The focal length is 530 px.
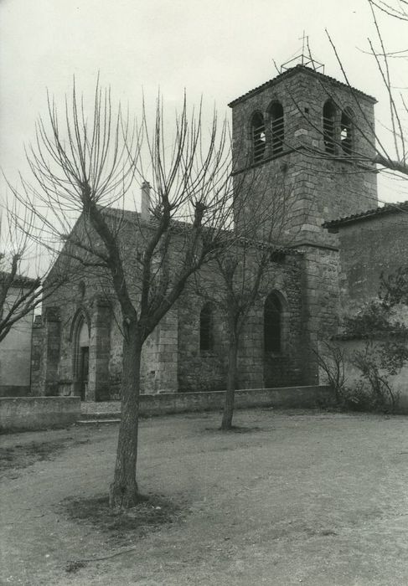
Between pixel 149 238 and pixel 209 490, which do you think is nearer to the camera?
pixel 209 490

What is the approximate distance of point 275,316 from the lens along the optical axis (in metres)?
20.0

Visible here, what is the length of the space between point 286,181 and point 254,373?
839cm

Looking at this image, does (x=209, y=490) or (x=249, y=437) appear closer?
(x=209, y=490)

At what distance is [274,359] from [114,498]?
45.7 feet

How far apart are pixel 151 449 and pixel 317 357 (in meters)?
10.0

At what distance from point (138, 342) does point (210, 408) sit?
28.6ft

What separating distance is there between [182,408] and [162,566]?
9793mm

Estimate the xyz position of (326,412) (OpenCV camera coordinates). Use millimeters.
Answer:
(3391, 3310, 14766)

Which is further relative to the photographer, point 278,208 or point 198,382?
point 198,382

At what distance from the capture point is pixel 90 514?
5734mm

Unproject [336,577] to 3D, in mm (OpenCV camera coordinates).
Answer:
(978, 2101, 3934)

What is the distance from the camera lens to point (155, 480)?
23.6ft

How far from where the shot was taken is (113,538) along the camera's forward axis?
198 inches

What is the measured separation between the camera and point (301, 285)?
67.4 ft

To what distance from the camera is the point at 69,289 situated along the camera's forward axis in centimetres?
2055

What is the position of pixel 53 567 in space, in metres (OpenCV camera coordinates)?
(-1.24, 2.26, 4.38)

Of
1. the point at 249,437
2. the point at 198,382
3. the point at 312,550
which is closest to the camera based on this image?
the point at 312,550

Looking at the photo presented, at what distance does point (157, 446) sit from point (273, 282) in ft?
36.0

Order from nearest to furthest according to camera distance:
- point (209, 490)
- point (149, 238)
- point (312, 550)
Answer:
point (312, 550)
point (209, 490)
point (149, 238)

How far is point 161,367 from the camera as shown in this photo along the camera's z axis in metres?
15.9

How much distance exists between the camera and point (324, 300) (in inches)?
817

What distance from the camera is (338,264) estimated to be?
17.9 meters
